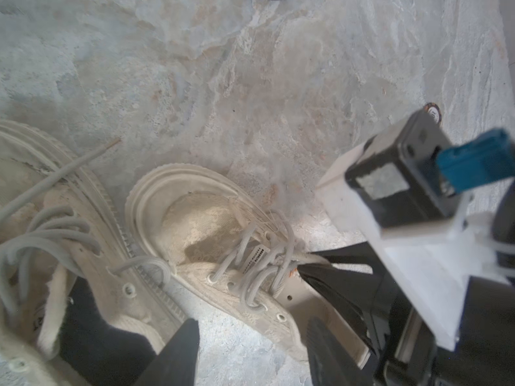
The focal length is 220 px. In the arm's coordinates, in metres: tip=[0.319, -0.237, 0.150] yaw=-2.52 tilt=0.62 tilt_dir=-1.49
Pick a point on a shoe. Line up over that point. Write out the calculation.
Shoe: at (196, 223)
Spot straight below the gripper: (219, 276)
Gap right in the image: about -0.016 m
Gap up in the image: about 0.039 m
Image right, in the arm's axes = (cos(yaw), sin(yaw)) = (cos(-2.52), sin(-2.52)) = (-0.813, -0.582)
Image up, in the arm's axes = (-sin(yaw), cos(yaw)) = (0.582, -0.813)
Move = gap right * image right + gap up * image up = -0.016 * (-0.813, -0.582) + 0.039 * (0.582, -0.813) = (0.036, -0.022) m
Target = tip + move = (0.319, -0.237) + (0.036, -0.022) = (0.355, -0.259) m
Distance to move = sqrt(0.036^2 + (-0.022)^2) = 0.042 m
Already lined up (within 0.02 m)? 0.042 >= 0.02, so no
